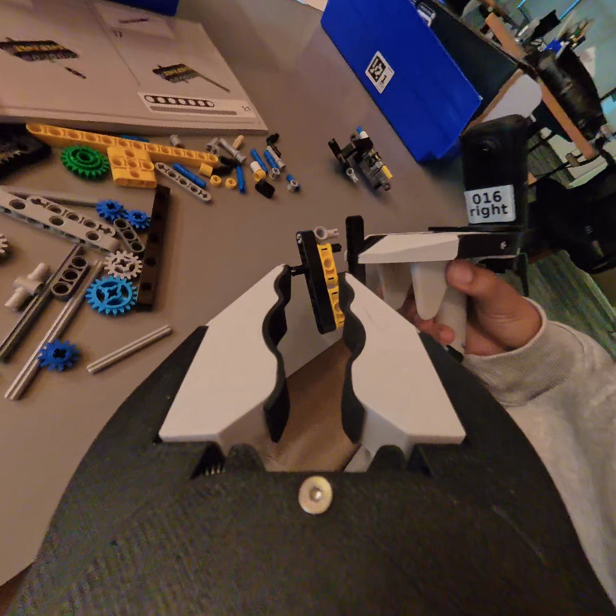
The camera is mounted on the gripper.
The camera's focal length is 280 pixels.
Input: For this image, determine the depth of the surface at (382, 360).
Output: The depth is 0.082 m.
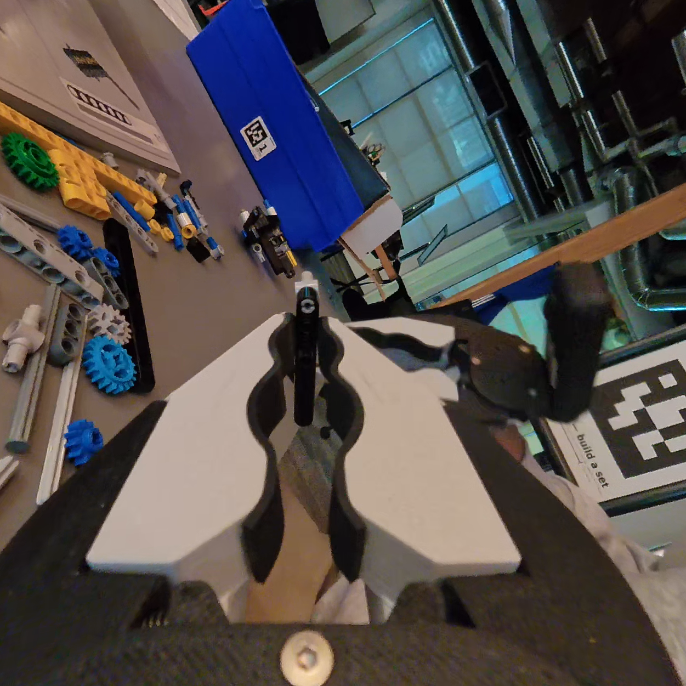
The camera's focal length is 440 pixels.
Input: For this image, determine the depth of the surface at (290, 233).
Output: The depth is 0.553 m.
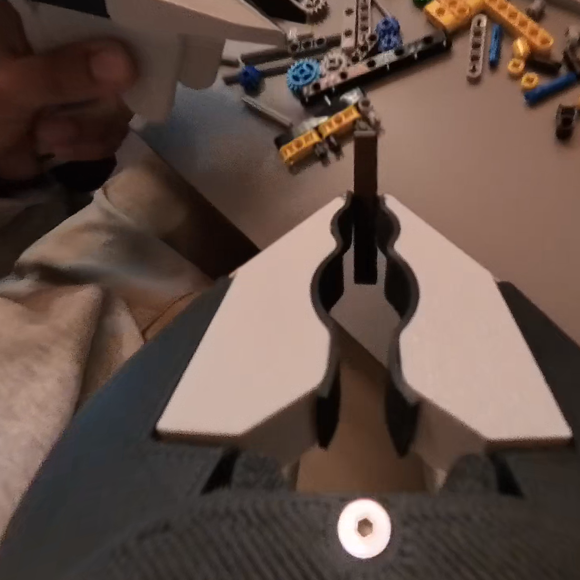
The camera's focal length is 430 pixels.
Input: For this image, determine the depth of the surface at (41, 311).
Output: The depth is 0.238 m.
